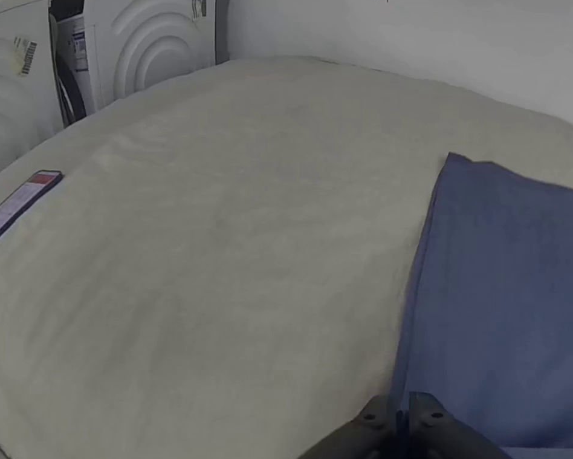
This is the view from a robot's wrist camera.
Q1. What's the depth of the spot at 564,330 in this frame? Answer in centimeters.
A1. 20.3 cm

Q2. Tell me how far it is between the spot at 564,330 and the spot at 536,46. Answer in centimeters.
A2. 102.3 cm

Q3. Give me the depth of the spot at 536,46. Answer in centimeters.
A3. 77.4 cm

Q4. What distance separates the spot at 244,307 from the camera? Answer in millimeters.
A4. 274 mm

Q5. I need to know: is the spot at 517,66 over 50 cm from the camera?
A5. yes

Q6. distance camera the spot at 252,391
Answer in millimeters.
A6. 217 mm

